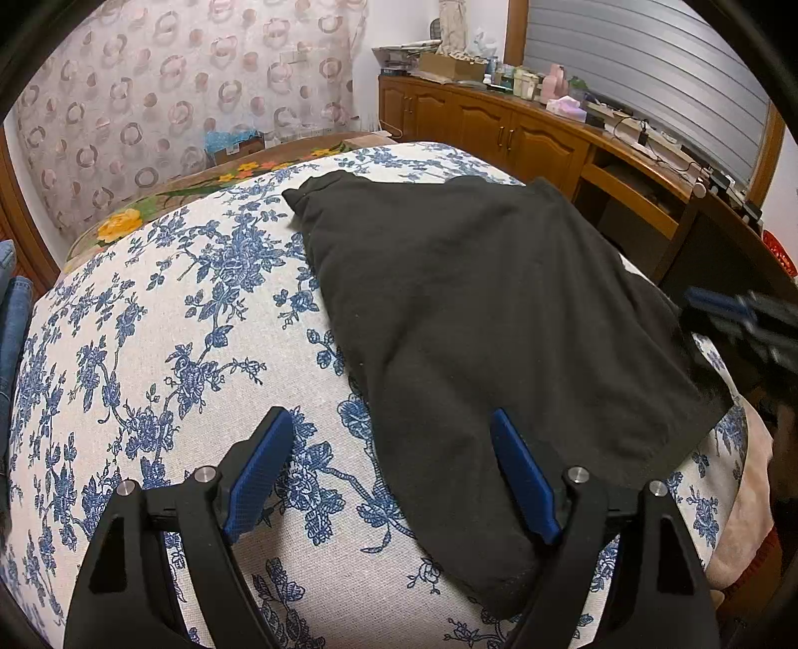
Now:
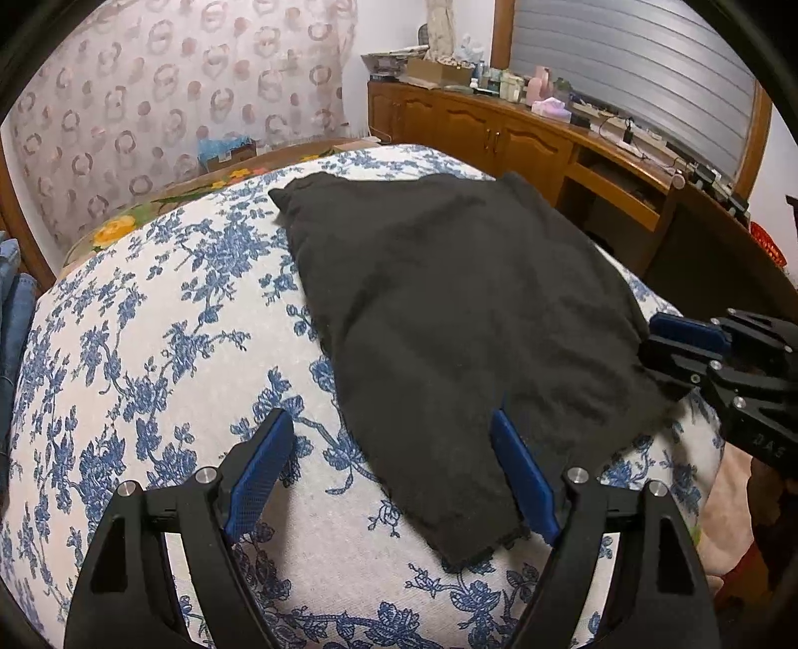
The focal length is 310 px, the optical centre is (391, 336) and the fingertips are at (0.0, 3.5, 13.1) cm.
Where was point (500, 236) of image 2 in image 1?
[539, 253]
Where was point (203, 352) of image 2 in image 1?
[212, 383]
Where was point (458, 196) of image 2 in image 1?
[489, 203]
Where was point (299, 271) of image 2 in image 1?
[322, 289]
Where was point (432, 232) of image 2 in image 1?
[469, 247]
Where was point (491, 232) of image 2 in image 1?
[525, 245]
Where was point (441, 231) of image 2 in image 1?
[478, 245]
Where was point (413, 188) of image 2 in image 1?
[441, 192]
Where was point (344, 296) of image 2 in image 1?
[374, 321]
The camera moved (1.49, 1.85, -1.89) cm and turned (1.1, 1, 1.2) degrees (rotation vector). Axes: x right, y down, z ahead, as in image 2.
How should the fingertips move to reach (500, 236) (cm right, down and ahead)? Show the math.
Match in image 1: (539, 253)
Lens distortion: too large to triangulate
Depth by eye ≈ 20.4 cm
Right of the camera ≈ 7.8 cm
Down from the camera ≈ -7.1 cm
From the fingertips = (right, down, depth) − fingertips = (7.8, -7.1, 20.4) − (0.0, 3.5, 13.1) = (7.8, -10.6, 7.3) cm
Is that point where the fingertips would close? no
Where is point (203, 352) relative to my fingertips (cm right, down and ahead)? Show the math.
Match in image 1: (212, 383)
Lens distortion: too large to triangulate
Depth by eye ≈ 14.9 cm
Right of the camera ≈ -10.5 cm
Down from the camera ≈ 0.9 cm
From the fingertips = (right, down, depth) − fingertips = (-10.5, 0.9, 14.9) − (0.0, 3.5, 13.1) = (-10.5, -2.6, 1.8) cm
Is that point where the fingertips would close? no
